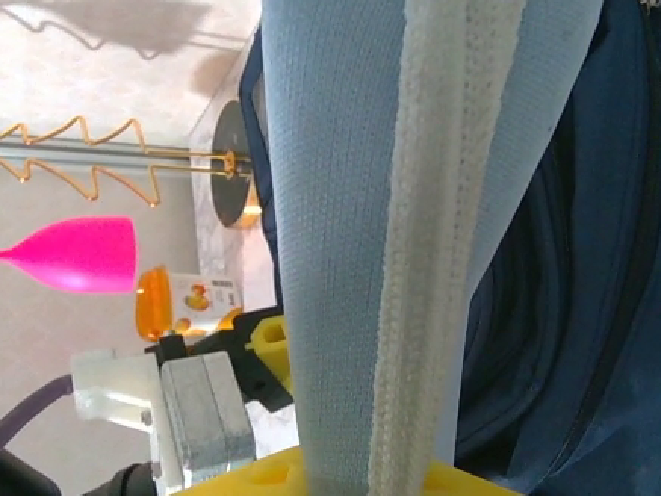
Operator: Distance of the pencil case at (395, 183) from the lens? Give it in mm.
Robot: 56 mm
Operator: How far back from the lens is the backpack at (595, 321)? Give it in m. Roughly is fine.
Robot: 0.24 m
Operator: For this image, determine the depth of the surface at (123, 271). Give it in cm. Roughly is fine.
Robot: 61 cm
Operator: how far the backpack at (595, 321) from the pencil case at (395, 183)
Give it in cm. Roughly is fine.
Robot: 22 cm
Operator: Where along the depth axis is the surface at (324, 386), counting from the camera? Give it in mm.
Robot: 64 mm
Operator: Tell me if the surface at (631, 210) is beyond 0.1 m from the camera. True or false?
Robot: True
